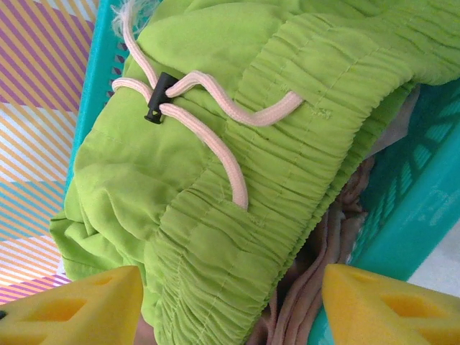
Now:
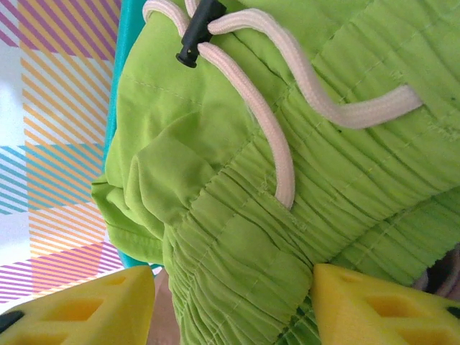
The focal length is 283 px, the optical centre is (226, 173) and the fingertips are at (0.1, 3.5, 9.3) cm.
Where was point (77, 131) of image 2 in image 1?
[37, 170]
